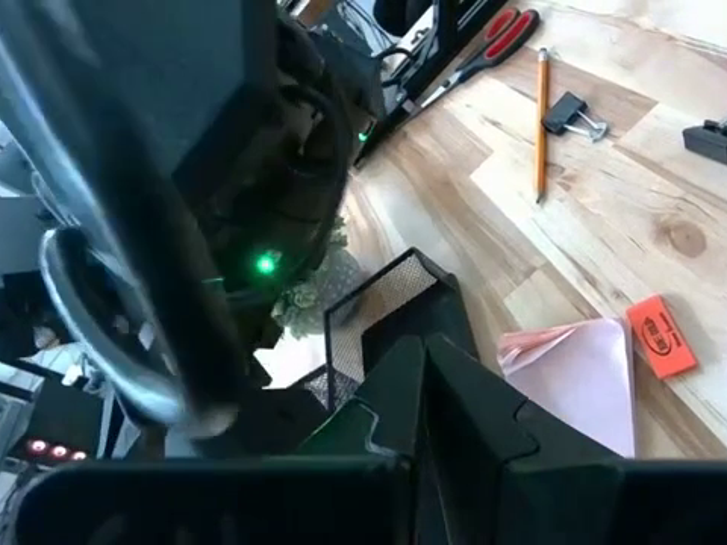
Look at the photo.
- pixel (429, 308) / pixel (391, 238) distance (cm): 12
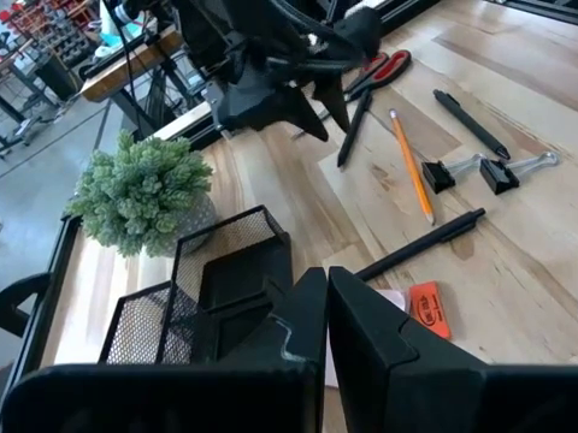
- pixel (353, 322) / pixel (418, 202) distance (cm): 31
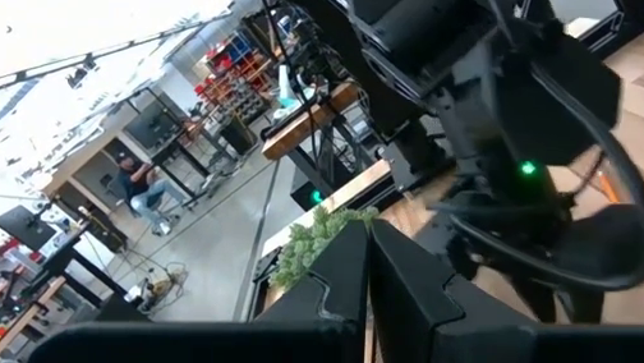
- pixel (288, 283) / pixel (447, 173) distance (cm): 31
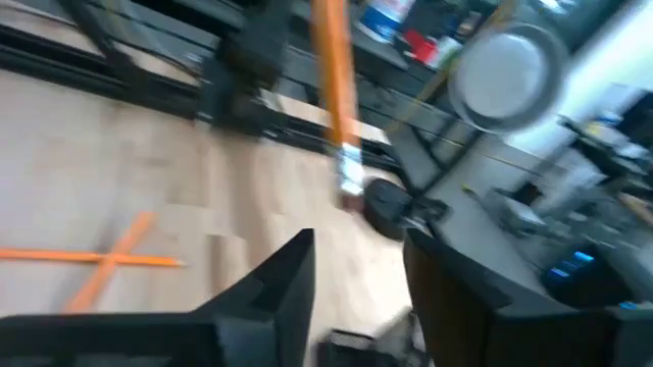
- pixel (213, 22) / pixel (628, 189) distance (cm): 320
